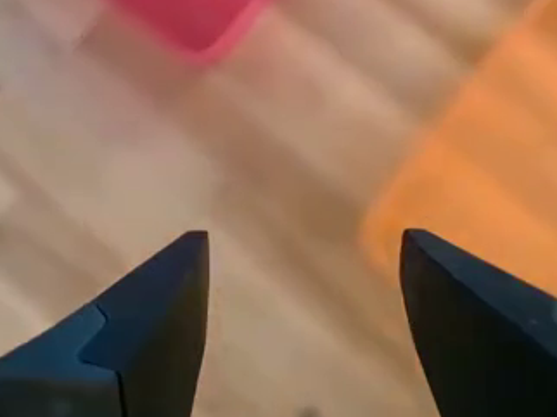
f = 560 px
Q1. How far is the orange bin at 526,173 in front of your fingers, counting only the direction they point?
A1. In the gripper's forward direction, the gap from the tips to the orange bin at 526,173 measures 0.209 metres.

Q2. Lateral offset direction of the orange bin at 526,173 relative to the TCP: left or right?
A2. Relative to the end effector, the orange bin at 526,173 falls on the right.

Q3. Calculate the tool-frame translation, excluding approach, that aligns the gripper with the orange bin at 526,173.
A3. To line the gripper up with the orange bin at 526,173 in its own frame, it should move 0.146 metres to the right and 0.069 metres down.

